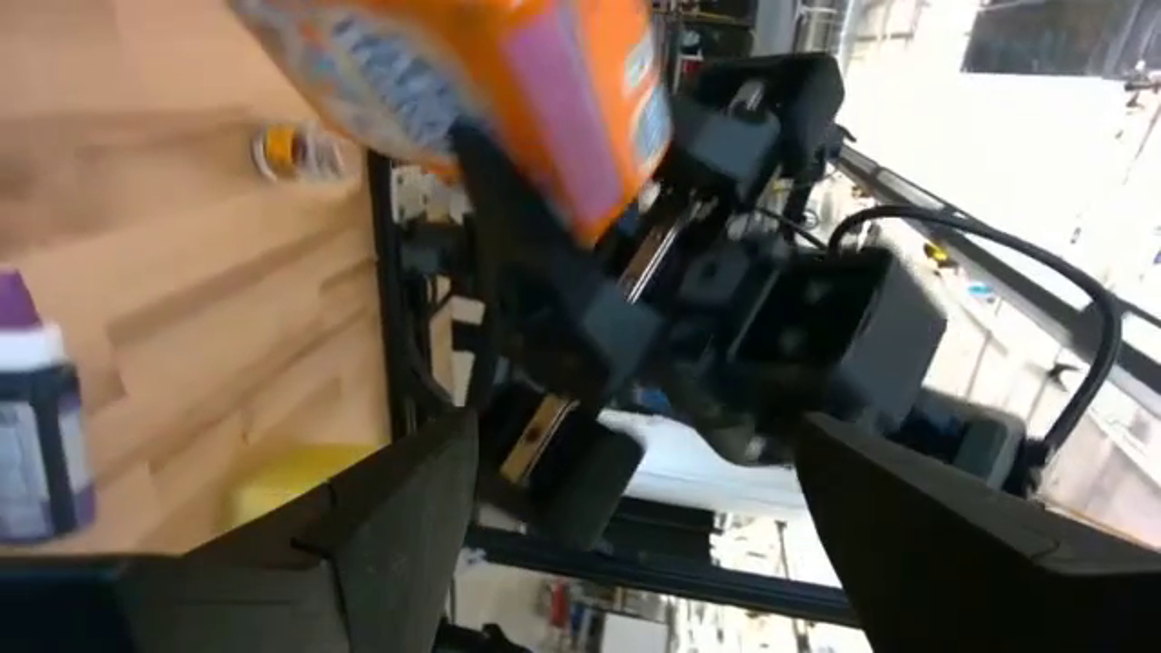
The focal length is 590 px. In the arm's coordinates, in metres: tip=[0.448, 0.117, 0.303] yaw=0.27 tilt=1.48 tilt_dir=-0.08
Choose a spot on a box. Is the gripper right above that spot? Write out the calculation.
Box: pixel (490, 91)
Where the gripper would land: left of the picture
Error right in the picture ≈ 0.048 m
Error up in the picture ≈ 0.046 m
Picture right, in the arm's axes = (cos(yaw), sin(yaw)) = (cos(0.27), sin(0.27)) = (0.964, 0.267)
Picture up, in the arm's axes = (-sin(yaw), cos(yaw)) = (-0.267, 0.964)
Move = error right × picture right + error up × picture up = 0.048 × (0.964, 0.267) + 0.046 × (-0.267, 0.964) = (0.034, 0.057) m
Target = tip + move = (0.448, 0.117) + (0.034, 0.057) = (0.482, 0.174) m
Distance to move = √(0.034² + 0.057²) = 0.066 m
Lined up (within 0.02 m)? 0.066 ≥ 0.02, so no
